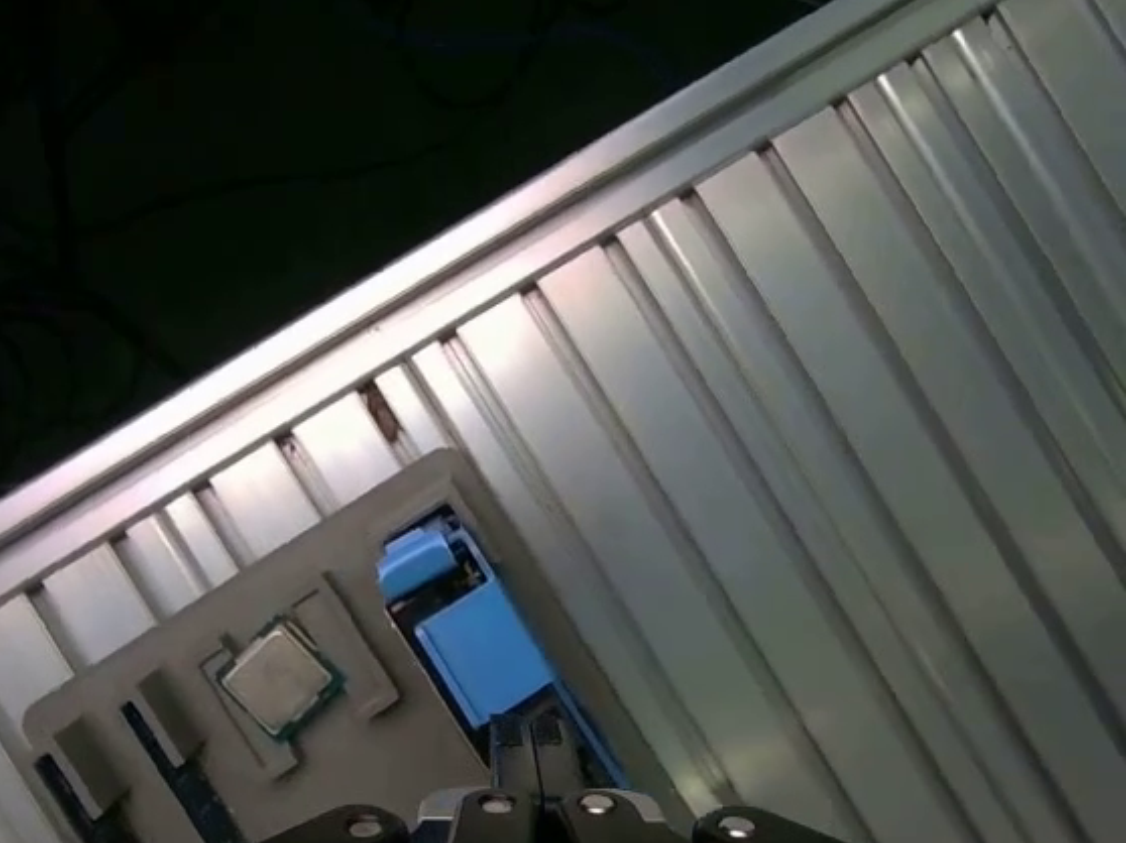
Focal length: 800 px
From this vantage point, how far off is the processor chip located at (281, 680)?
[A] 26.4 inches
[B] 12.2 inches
B
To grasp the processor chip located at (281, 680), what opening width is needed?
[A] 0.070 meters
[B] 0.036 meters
B
